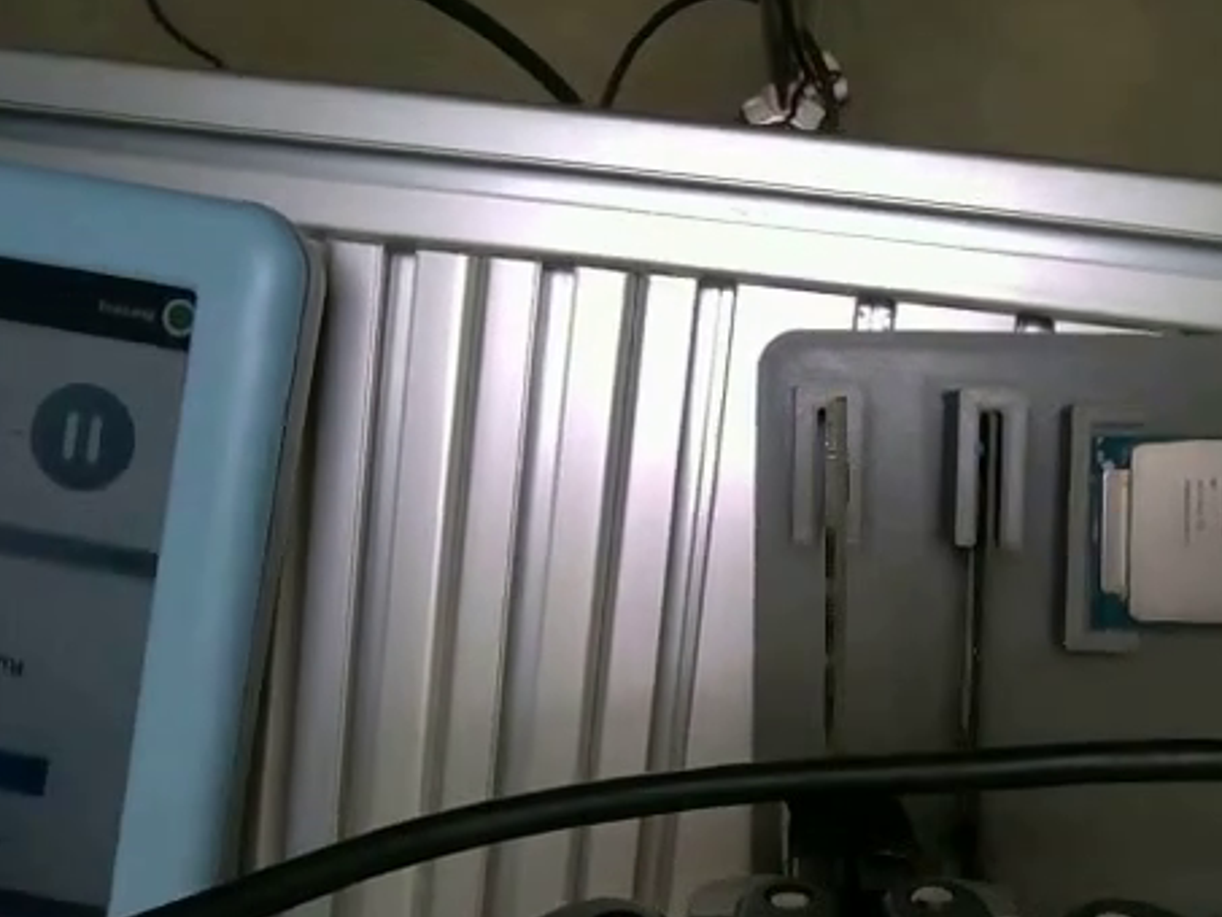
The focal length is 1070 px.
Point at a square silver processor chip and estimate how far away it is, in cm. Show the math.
Location: (1207, 519)
Edge pixels: (1207, 440), (1207, 624)
Span in the image = 624 − 440 = 184 px
Physical span ≈ 4.3 cm
Depth = focal length × physical span ÷ span in the image = 1070 × 4.3 ÷ 184 = 25.0 cm
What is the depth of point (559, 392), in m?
0.270
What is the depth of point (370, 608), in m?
0.274
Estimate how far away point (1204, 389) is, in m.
0.257
